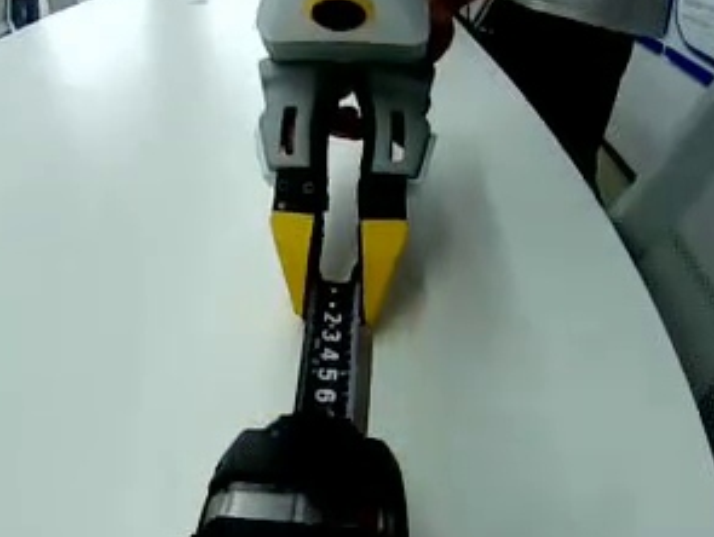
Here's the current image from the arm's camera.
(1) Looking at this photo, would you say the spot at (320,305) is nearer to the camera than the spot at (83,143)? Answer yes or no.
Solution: yes
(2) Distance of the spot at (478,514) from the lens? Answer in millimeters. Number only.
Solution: 175
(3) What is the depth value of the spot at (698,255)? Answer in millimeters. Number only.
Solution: 323
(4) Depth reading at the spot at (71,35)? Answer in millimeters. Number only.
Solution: 846
